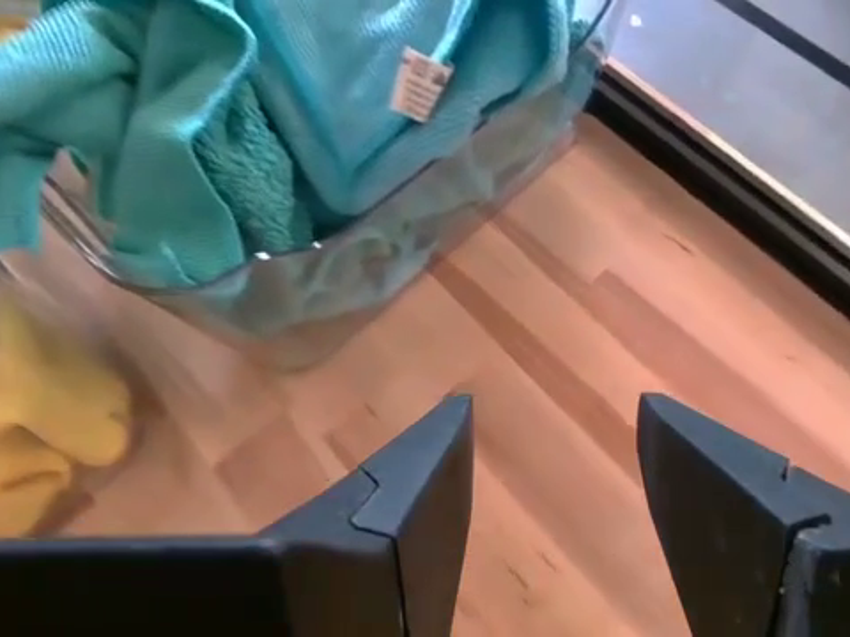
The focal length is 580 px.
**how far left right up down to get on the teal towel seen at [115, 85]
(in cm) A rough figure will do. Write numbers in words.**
Left fourteen centimetres / up six centimetres

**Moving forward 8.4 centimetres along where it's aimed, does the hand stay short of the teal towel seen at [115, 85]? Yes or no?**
Yes

